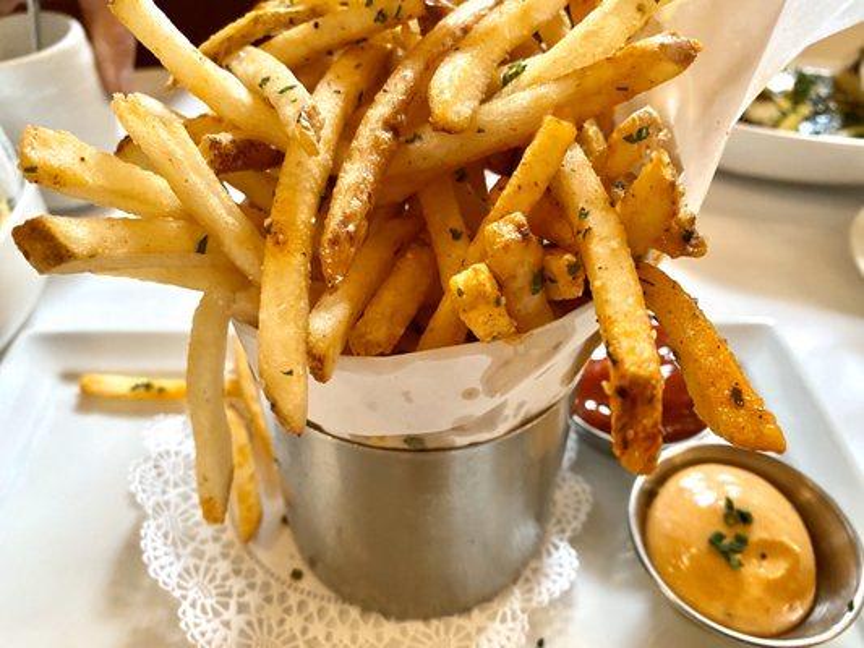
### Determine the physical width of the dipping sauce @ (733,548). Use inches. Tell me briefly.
About 1.7 in across.

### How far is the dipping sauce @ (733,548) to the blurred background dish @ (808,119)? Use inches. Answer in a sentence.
That's roughly 11.8 in.

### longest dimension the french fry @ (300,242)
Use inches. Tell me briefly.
Roughly 3.5 in.

